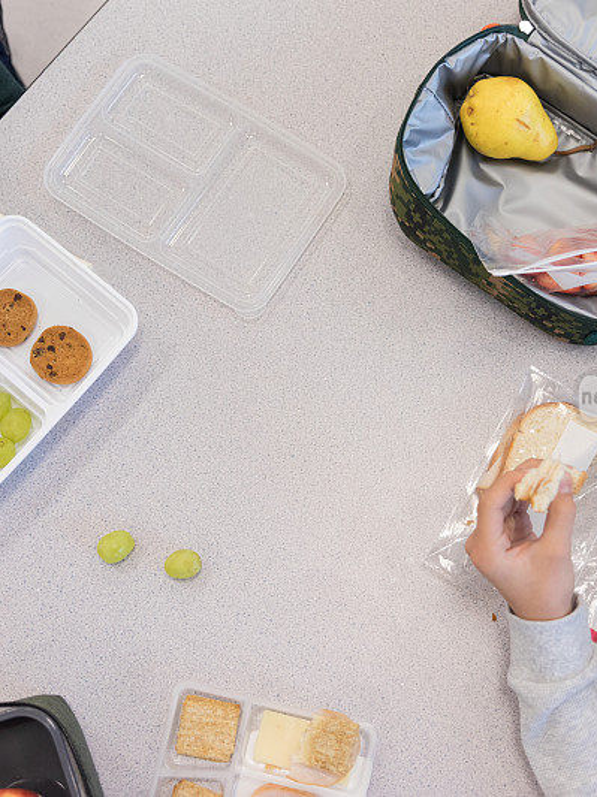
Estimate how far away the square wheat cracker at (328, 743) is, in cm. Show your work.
Endpoints: (342, 714), (315, 783)
Actual size ≈ 7.3 cm
Size in the image = sqrt((342 - 315)^2 + (783 - 714)^2) = 74 px
Focal length ≈ 820 px
Distance = focal length * actual size / size in the image = 820 * 7.3 / 74 = 80.9 cm
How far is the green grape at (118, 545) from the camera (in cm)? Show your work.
Endpoints: (95, 546), (135, 546)
Actual size ≈ 4.0 cm
Size in the image = 135 - 95 = 40 px
Distance = focal length * actual size / size in the image = 820 * 4.0 / 40 = 82.0 cm
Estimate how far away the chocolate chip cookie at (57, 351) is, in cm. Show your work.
Endpoints: (29, 356), (93, 356)
Actual size ≈ 6.8 cm
Size in the image = 93 - 29 = 64 px
Distance = focal length * actual size / size in the image = 820 * 6.8 / 64 = 87.1 cm
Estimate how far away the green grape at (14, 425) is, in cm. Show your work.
Endpoints: (16, 407), (16, 443)
Actual size ≈ 3.8 cm
Size in the image = 443 - 407 = 36 px
Distance = focal length * actual size / size in the image = 820 * 3.8 / 36 = 86.6 cm
